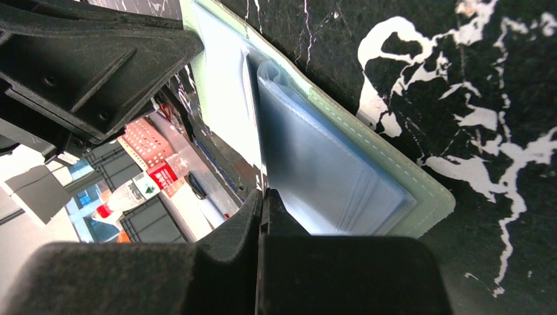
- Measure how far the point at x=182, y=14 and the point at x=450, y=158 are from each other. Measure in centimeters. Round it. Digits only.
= 16
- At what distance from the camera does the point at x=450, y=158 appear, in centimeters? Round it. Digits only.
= 8
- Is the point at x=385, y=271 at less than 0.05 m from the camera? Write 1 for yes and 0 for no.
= 1
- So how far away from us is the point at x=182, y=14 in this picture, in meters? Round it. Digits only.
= 0.16
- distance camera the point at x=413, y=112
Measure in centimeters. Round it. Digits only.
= 8
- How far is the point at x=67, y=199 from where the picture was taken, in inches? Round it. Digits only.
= 40
